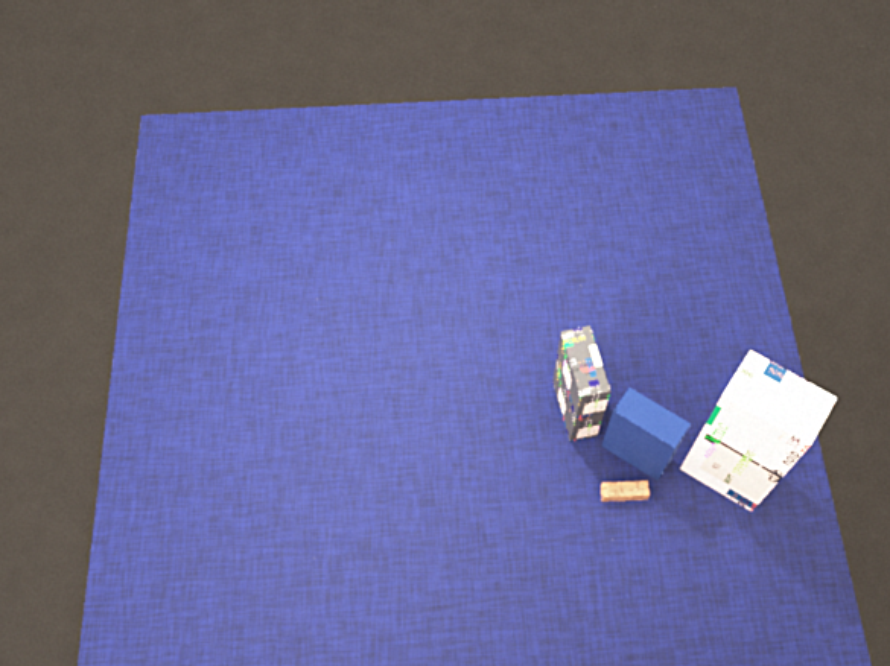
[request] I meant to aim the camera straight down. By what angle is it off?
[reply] approximately 29 deg
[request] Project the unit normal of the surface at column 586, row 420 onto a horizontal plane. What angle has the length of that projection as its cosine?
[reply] approximately 0 deg
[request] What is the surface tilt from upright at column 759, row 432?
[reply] approximately 0 deg
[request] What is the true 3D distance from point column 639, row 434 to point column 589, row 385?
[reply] approximately 8 cm
